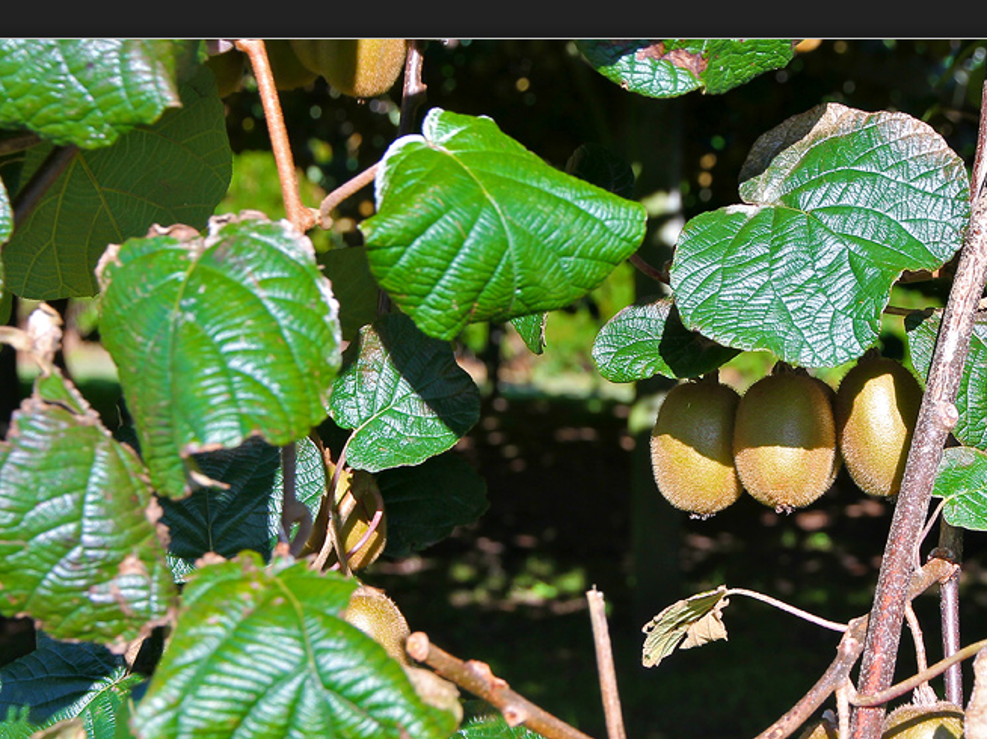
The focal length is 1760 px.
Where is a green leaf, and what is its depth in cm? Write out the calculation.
Position in the image: (278, 673)
Edges: (163, 652), (450, 715)
Apparent span = √((450 - 163)² + (715 - 652)²) = 294 px
Actual span ≈ 12.5 cm
Distance from the camera = focal length × actual span / apparent span = 1760 × 12.5 / 294 = 74.8 cm
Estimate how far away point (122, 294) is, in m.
0.781
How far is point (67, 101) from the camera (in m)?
0.796
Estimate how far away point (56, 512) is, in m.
0.772
